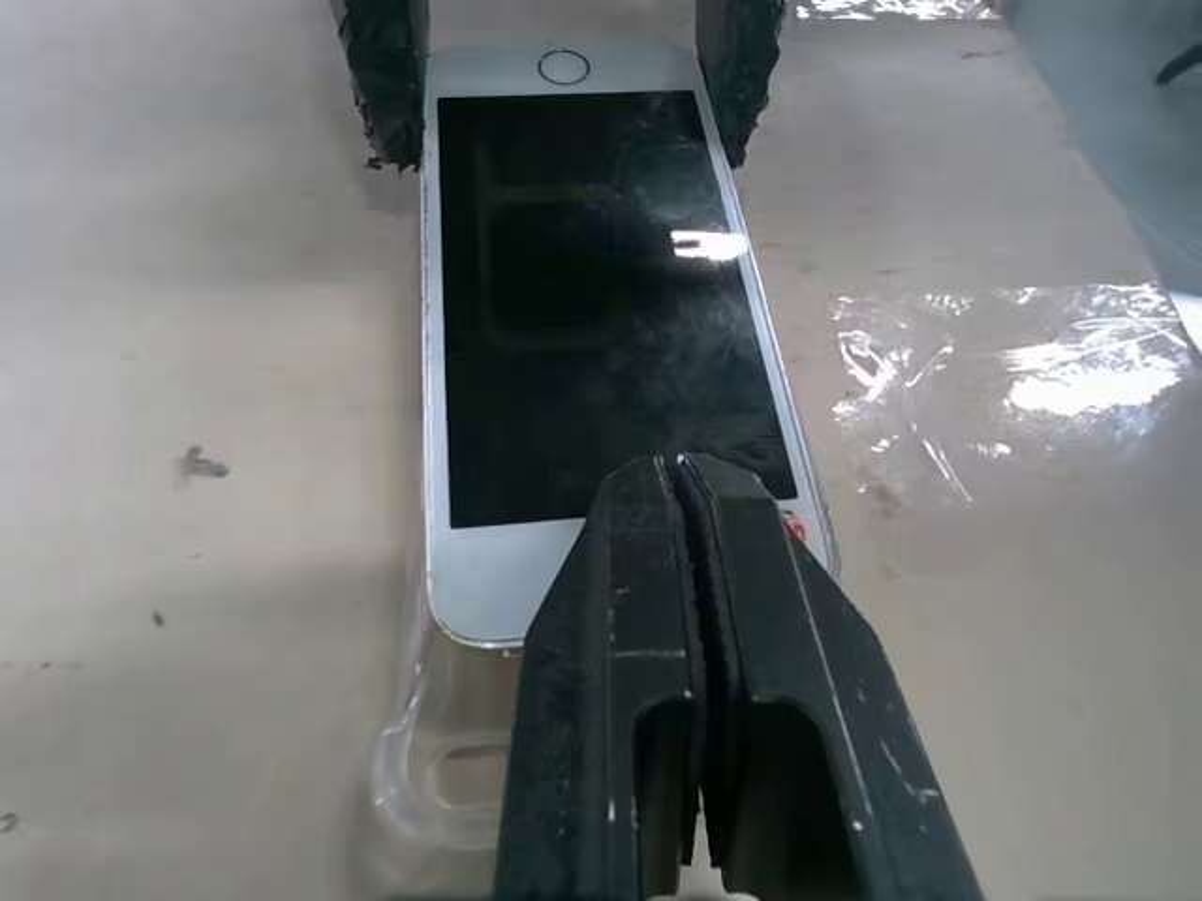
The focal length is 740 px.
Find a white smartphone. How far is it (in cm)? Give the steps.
Position in the image: (598, 327)
Opposite edges: (424, 362), (759, 278)
Span in the image = sqrt((759 - 424)^2 + (362 - 278)^2) = 345 px
True span ≈ 5.7 cm
Distance = focal length * true span / span in the image = 740 * 5.7 / 345 = 12.2 cm
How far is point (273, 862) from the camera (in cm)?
9.0
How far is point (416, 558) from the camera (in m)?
0.11
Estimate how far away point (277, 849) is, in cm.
9.1
